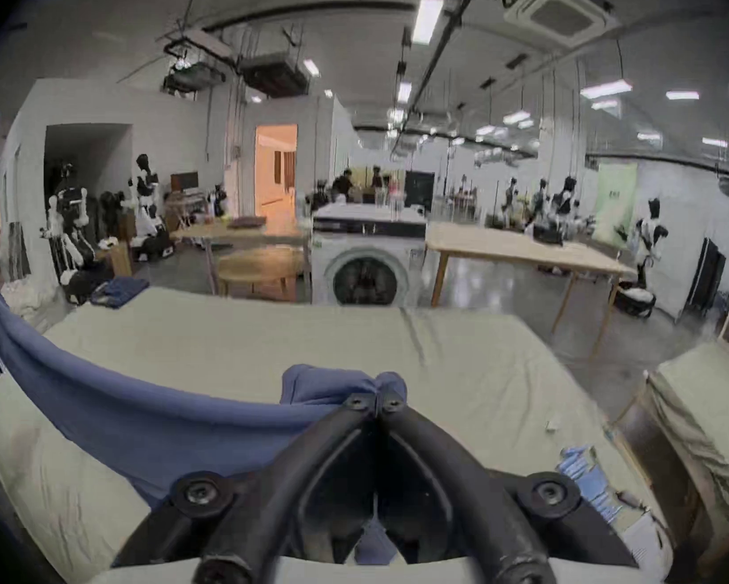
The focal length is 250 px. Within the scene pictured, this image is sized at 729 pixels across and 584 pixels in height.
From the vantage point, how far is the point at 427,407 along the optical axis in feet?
1.724

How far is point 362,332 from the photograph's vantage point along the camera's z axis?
0.797 meters

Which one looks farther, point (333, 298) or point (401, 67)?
point (401, 67)

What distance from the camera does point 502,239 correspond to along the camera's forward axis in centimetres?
153.5

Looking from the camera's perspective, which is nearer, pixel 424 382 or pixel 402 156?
pixel 424 382

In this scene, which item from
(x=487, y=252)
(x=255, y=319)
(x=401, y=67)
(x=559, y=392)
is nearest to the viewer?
(x=559, y=392)

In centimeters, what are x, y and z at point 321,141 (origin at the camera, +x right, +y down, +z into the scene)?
(-105.4, -353.2, 523.6)

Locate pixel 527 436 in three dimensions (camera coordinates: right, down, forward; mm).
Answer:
(355, 326, 423)

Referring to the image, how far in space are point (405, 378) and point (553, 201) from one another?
4.186 m

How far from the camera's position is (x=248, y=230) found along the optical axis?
4.589 ft

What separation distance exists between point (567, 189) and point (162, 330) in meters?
4.732

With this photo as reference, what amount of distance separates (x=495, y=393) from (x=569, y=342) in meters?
1.817

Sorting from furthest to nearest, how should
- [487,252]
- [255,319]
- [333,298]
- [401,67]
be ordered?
1. [401,67]
2. [333,298]
3. [487,252]
4. [255,319]

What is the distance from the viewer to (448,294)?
8.453 feet

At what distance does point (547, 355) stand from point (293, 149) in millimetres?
6489

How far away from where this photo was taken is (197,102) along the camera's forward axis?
3886 mm

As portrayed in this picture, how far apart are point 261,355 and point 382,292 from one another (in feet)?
2.813

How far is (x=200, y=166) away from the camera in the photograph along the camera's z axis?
182.46 inches

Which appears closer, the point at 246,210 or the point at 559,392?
the point at 559,392

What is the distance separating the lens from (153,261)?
9.192 ft

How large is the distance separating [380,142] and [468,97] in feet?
11.099

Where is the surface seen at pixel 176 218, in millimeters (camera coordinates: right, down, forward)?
(-3326, -1234, 3537)

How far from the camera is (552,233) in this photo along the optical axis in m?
1.608
